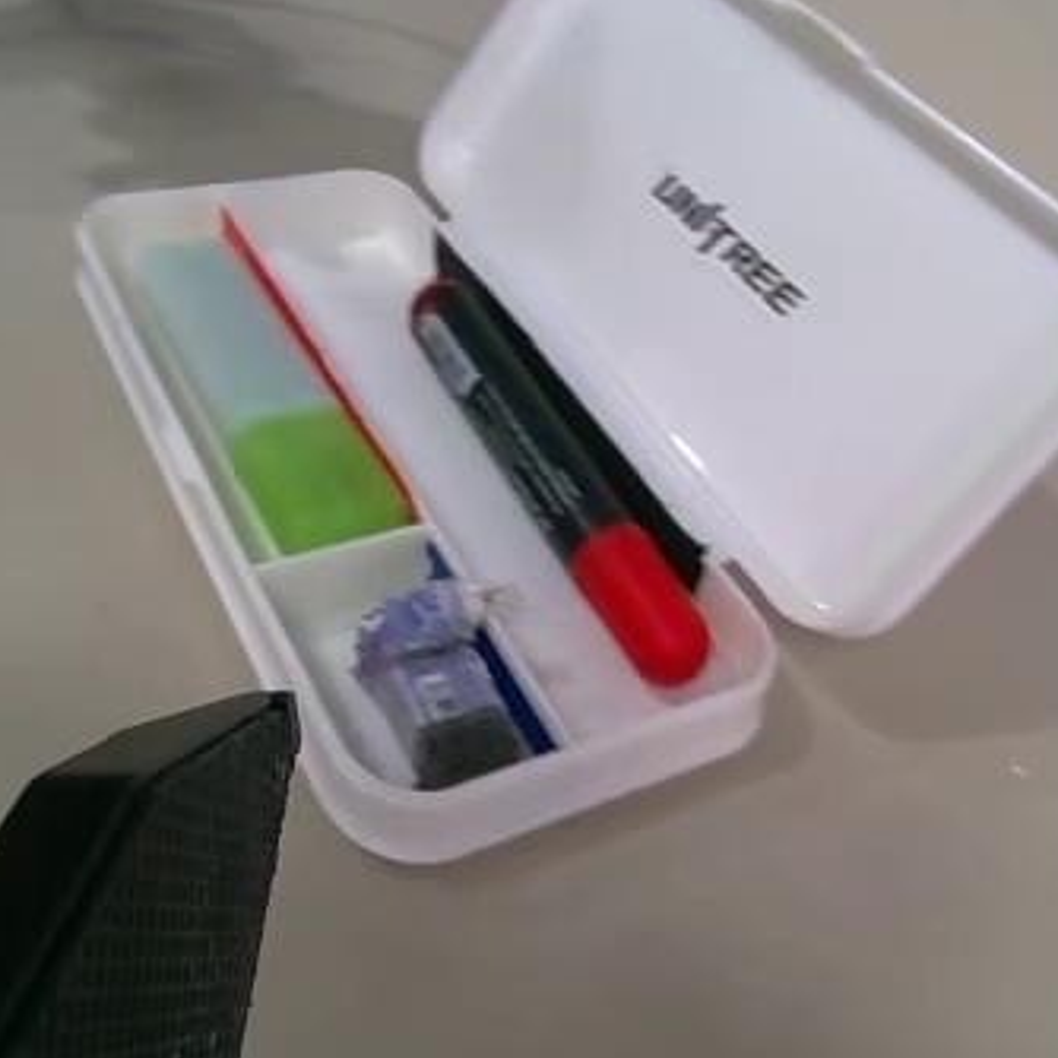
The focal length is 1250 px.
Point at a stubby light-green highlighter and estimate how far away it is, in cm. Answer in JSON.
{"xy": [318, 486], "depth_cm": 25.6}
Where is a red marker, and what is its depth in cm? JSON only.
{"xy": [609, 549], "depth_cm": 25.4}
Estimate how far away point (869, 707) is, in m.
0.251
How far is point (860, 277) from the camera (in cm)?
24.7
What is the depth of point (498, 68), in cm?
31.5
